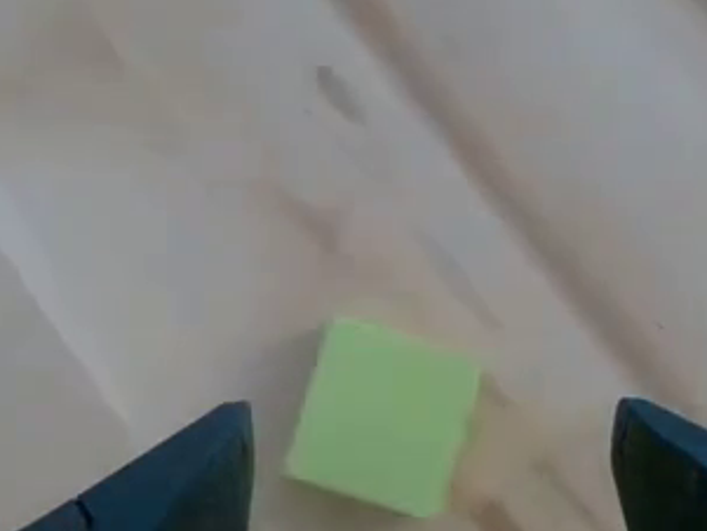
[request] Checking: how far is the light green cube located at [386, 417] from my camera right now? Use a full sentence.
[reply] The light green cube located at [386, 417] has a depth from the camera of 5.4 inches.
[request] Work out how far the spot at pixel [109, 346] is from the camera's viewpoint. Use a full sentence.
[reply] The spot at pixel [109, 346] appears at a camera distance of 6.1 inches.
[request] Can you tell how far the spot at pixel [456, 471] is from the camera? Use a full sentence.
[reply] The distance between the lens and the spot at pixel [456, 471] is 5.9 inches.
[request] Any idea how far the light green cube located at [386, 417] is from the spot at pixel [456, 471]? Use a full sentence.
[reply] A straight line from the light green cube located at [386, 417] to the spot at pixel [456, 471] would be 0.9 inches long.
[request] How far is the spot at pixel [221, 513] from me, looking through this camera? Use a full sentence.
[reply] From the viewpoint of this photo, the spot at pixel [221, 513] is 3.5 inches away.
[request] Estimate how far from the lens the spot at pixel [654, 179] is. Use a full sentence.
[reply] The spot at pixel [654, 179] is at a depth of 6.3 inches.
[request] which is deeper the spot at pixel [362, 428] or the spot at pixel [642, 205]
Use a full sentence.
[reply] Depth comparison of the spot at pixel [362, 428] and the spot at pixel [642, 205]: the farther is the spot at pixel [642, 205].
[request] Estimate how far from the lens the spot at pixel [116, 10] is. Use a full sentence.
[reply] The distance from the camera to the spot at pixel [116, 10] is 6.5 inches.
